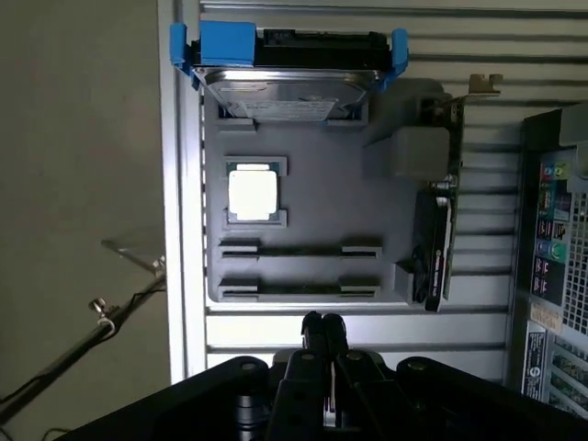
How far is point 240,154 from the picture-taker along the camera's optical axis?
1.070 ft

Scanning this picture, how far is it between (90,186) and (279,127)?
111.3cm

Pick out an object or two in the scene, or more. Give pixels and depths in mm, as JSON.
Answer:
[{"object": "ram", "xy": [298, 289], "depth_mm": 336}]

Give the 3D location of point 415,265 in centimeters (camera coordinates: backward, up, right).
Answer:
(-30.3, -3.5, 10.2)

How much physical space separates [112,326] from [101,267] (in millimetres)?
810

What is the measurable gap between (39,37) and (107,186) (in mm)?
521

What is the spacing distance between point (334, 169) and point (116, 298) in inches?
46.04

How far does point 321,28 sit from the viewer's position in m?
0.33

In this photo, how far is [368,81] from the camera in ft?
0.63

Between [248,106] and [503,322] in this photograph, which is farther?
[503,322]

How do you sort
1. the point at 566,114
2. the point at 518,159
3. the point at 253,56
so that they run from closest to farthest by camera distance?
1. the point at 253,56
2. the point at 566,114
3. the point at 518,159

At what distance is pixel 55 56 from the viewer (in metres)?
1.17

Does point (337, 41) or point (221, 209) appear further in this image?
point (221, 209)

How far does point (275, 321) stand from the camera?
1.171ft

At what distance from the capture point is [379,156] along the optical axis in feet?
0.84

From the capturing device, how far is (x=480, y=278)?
354 mm

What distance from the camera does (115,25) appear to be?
1.16 meters

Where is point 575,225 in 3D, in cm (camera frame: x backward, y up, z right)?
(-28.6, -0.1, 22.5)
